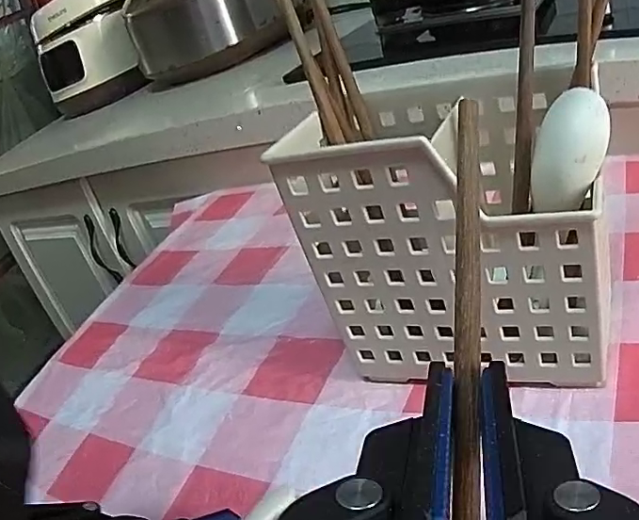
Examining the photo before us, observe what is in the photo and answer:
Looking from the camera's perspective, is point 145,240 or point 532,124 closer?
point 532,124

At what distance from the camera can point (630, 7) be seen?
1.681 feet

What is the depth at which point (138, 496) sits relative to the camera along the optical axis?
0.32 meters

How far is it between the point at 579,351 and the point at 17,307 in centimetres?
216.6

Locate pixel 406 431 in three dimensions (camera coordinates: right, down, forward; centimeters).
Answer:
(1.5, 3.1, 10.0)

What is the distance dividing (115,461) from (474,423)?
0.31 m

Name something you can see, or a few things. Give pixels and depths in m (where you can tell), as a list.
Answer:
- white spoon (572, 149): 0.227 m
- brown chopstick (465, 277)

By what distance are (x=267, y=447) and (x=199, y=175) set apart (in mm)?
448

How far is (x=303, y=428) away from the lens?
1.052 ft

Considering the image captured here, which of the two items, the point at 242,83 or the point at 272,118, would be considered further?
the point at 242,83

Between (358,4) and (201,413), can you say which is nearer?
(201,413)

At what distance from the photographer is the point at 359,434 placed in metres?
0.30

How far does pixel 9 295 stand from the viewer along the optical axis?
76.57 inches

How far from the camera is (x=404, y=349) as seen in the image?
0.30 metres

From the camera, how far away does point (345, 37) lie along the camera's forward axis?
29.28 inches

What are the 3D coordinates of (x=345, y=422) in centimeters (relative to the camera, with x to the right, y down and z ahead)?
(1.2, 8.9, 31.2)

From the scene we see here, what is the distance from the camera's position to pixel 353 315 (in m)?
0.30

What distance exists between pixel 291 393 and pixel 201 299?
168mm
